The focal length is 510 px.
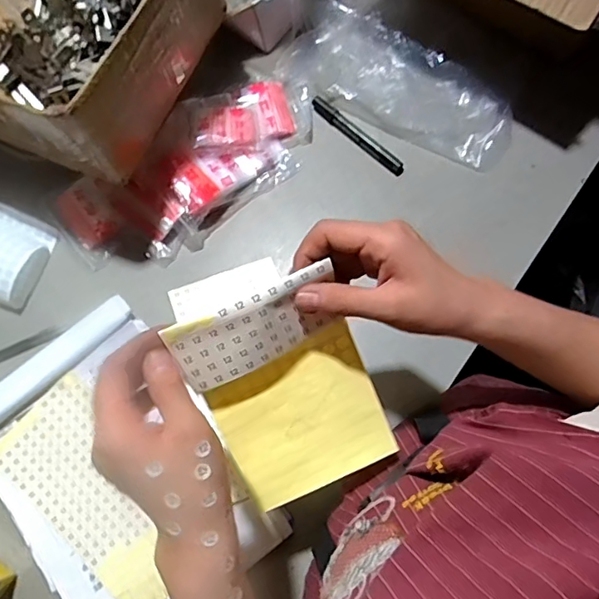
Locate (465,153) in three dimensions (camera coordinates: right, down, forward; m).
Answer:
(0.199, -0.174, 0.614)

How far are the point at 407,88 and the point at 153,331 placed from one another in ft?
1.48

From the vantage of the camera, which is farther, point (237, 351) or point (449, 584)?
point (237, 351)

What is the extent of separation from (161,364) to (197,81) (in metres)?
0.49

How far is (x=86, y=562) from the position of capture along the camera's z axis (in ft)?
1.69

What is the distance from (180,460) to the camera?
0.30m

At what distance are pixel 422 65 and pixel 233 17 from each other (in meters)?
0.23

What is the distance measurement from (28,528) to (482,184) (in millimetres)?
621

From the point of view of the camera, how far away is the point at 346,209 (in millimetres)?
601

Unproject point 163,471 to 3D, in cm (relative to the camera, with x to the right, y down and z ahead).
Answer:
(-7.9, 10.0, 29.9)

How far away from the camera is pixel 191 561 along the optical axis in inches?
12.09

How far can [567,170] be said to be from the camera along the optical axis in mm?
599

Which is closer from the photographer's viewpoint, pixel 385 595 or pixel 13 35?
pixel 385 595

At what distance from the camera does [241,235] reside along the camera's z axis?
2.022 ft

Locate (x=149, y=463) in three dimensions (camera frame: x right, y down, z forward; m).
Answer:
(-0.086, 0.095, 0.298)

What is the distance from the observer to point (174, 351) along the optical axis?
350 mm

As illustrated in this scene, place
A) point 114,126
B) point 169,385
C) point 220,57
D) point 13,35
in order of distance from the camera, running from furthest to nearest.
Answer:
point 220,57
point 13,35
point 114,126
point 169,385

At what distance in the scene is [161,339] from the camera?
0.34 metres

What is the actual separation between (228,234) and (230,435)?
282 millimetres

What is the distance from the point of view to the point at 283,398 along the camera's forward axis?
0.41 meters

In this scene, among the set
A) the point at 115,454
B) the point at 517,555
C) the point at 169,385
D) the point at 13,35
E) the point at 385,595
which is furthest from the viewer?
the point at 13,35

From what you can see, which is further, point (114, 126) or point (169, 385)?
point (114, 126)

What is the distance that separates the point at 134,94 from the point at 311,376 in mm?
319
